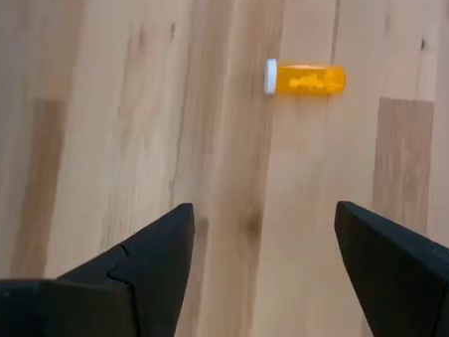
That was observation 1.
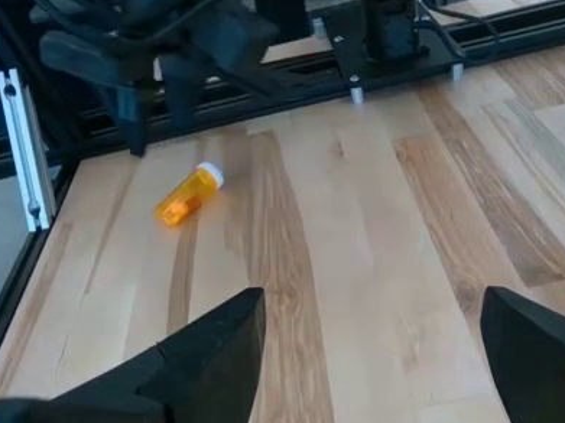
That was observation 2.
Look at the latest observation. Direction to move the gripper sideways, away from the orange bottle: right.
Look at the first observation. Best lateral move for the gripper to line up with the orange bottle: right.
